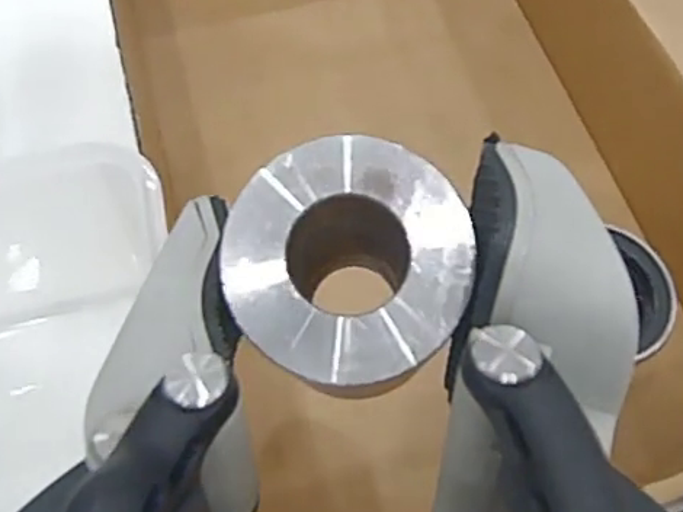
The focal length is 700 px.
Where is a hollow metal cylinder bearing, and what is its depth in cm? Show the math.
Pixel: (345, 200)
Opposite edges: (283, 368), (411, 151)
Apparent size = √((411 − 283)² + (368 − 151)²) = 252 px
True size ≈ 3.9 cm
Depth = focal length × true size / apparent size = 700 × 3.9 / 252 = 10.8 cm
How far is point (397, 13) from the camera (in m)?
0.373
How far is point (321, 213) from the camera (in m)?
0.113
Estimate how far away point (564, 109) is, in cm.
35.1
